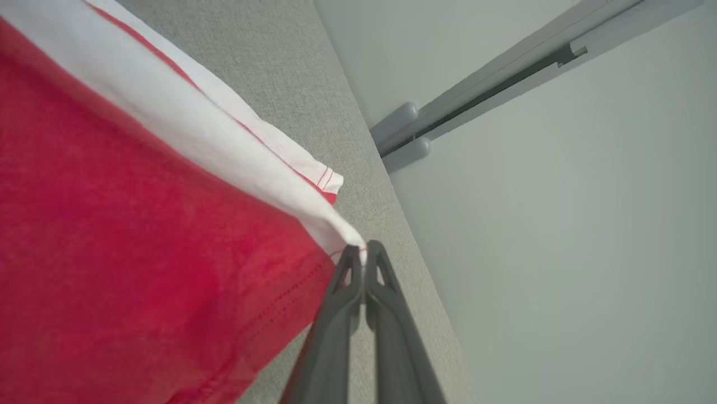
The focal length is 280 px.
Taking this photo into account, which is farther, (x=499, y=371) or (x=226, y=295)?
(x=499, y=371)

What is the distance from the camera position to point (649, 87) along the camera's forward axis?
0.30 meters

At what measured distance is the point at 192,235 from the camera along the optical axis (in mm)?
156

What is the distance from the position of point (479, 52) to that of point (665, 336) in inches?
19.01

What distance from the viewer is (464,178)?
496 millimetres

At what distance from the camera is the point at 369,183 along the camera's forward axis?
268 mm

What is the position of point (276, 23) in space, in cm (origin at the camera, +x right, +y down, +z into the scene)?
(-7.0, -16.9, 23.1)

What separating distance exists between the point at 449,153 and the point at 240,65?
15.53 inches

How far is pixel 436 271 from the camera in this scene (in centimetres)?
61.1

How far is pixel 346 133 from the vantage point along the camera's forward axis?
0.26 metres

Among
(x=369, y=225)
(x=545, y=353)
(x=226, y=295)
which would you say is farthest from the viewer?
(x=545, y=353)

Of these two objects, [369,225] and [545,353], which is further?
[545,353]

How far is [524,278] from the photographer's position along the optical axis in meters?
0.48

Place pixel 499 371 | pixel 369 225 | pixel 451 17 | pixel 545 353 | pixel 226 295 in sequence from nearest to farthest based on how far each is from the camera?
pixel 226 295 < pixel 369 225 < pixel 451 17 < pixel 545 353 < pixel 499 371

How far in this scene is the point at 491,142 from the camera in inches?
17.48

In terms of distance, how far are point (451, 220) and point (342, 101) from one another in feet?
1.17

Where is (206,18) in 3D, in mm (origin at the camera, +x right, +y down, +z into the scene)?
(-105, -142, 187)

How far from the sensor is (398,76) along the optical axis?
52.2cm

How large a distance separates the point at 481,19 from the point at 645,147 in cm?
27.4

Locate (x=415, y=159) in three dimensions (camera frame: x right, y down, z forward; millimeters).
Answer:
(108, -123, 530)

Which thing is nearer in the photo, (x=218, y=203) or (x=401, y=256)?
(x=218, y=203)

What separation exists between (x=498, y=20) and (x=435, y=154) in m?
0.22

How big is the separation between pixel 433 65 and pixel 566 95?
21.0 cm
